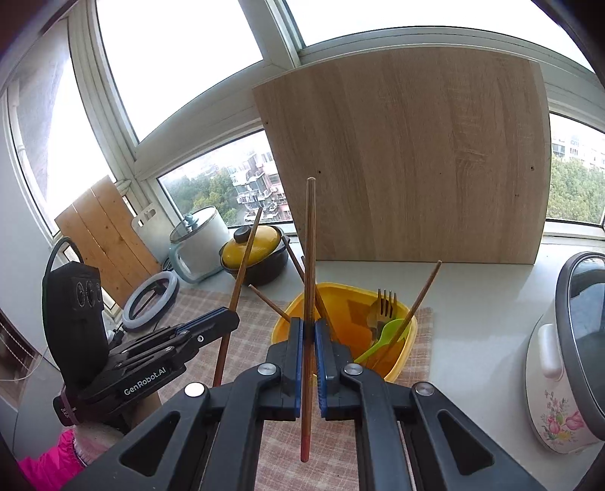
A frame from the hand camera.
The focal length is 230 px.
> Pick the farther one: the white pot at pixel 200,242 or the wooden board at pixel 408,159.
white pot
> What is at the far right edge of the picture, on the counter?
It is a white pot with a pink flower design and a glass lid.
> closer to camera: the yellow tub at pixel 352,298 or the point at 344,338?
yellow tub at pixel 352,298
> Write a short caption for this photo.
Robot grippers work over a yellow tub of utensils on a counter by the windows.
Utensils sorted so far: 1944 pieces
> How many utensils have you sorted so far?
1944 pieces
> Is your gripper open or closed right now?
It is closed around a wooden stick that looks like a chopstick.
